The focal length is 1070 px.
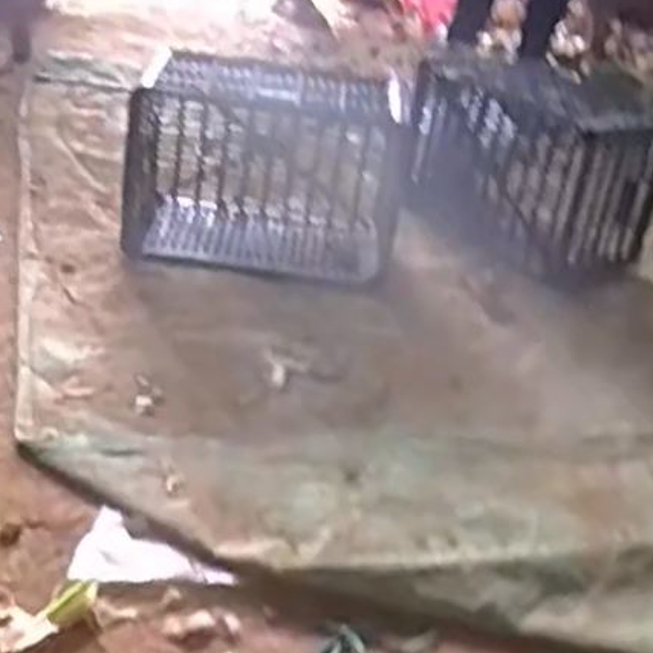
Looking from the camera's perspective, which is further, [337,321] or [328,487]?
[337,321]

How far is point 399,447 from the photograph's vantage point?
1391 mm

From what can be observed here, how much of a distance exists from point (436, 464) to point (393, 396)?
15.3 cm

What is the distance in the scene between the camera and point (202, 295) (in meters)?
1.710

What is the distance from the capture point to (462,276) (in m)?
1.931

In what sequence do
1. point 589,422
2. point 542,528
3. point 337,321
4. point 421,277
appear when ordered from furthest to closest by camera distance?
point 421,277 → point 337,321 → point 589,422 → point 542,528

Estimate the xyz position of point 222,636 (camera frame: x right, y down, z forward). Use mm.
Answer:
(-102, 303, 1063)

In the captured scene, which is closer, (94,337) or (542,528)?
(542,528)

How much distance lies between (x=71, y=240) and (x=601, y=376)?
2.970 ft

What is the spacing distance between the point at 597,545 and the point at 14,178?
134.7 cm

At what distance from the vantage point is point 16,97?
247.0cm

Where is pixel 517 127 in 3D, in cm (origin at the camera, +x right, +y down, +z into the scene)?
(35.1, -36.5, 196.8)

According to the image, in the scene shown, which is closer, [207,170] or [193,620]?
[193,620]

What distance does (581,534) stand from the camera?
125.5 centimetres

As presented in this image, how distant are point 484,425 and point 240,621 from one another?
0.504 m

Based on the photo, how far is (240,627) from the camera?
1076mm

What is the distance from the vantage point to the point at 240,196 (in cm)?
200.6

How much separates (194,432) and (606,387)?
24.81 inches

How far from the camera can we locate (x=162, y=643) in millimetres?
1042

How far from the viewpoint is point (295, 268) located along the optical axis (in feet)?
6.177

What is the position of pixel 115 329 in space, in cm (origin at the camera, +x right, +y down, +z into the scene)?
(-31.3, 0.5, 157.5)

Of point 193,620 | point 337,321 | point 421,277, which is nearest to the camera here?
point 193,620

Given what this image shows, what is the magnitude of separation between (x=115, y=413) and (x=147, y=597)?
341mm
